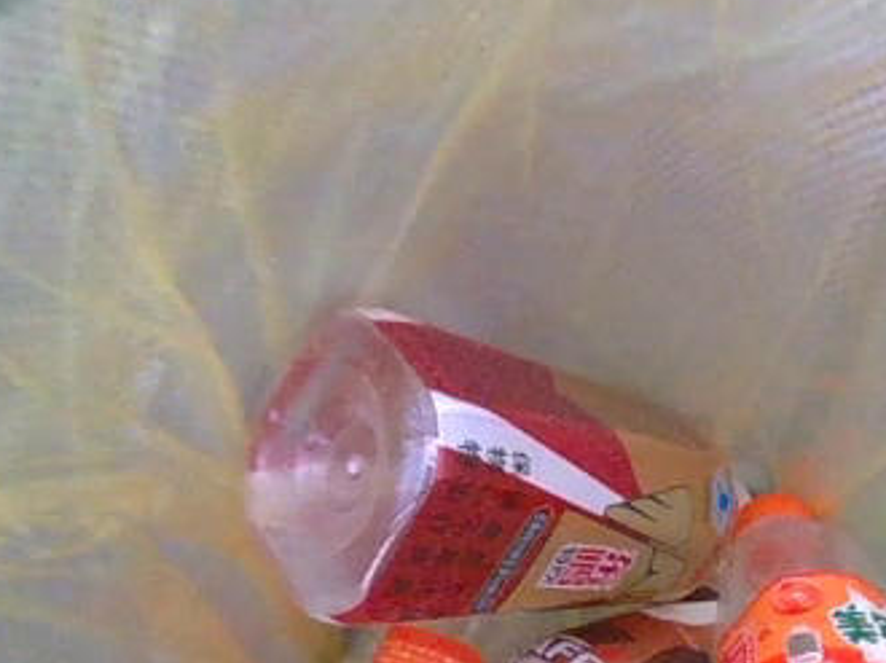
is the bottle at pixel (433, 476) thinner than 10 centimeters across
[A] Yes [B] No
A
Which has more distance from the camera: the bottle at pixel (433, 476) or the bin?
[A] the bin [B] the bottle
B
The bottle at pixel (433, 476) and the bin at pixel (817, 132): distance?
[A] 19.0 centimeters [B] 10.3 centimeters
B
